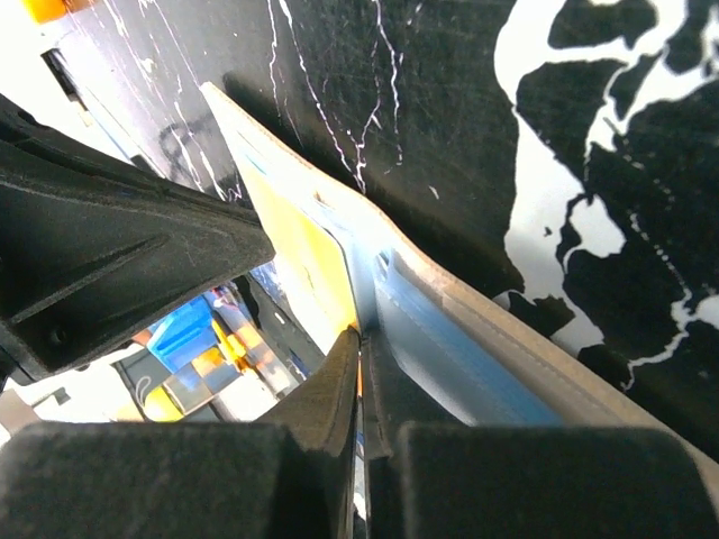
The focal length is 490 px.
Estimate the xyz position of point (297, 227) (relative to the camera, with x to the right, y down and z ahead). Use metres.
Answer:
(-0.017, -0.012, 0.134)

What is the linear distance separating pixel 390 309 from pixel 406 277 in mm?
17

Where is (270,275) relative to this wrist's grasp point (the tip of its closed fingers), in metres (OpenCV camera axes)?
(-0.047, -0.017, 0.106)

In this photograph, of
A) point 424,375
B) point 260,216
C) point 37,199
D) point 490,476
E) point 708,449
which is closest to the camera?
point 490,476

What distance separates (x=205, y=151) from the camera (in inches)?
8.17

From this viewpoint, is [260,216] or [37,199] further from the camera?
[260,216]

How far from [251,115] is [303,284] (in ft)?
0.185

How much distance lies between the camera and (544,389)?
0.259 ft

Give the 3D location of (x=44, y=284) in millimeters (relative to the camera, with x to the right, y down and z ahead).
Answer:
(-94, 5, 146)

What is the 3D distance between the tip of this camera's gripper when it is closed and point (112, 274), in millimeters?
81

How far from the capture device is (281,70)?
0.350 ft

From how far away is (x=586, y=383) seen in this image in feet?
0.243

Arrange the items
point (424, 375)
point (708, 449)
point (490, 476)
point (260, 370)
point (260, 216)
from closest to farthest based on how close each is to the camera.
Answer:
point (490, 476), point (708, 449), point (424, 375), point (260, 216), point (260, 370)

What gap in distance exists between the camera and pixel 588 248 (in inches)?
2.51

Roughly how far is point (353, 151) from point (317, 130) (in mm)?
13

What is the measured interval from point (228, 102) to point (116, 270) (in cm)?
6.5

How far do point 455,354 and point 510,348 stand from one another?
0.053 feet

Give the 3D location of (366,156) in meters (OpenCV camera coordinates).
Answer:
(0.001, -0.023, 0.098)

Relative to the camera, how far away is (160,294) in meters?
0.164

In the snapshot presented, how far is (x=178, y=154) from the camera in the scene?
0.864ft

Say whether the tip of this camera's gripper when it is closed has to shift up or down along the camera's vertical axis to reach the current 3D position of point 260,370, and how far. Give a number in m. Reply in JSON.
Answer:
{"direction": "down", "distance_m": 0.124}

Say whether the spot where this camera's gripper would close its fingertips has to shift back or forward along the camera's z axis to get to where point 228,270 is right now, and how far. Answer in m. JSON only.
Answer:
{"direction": "forward", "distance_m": 0.019}

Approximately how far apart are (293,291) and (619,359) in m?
0.129

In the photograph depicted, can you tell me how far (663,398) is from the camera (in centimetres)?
6.8

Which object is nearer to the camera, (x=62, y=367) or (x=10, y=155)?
(x=10, y=155)

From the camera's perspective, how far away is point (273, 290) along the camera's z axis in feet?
0.898

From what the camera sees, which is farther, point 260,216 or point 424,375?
point 260,216
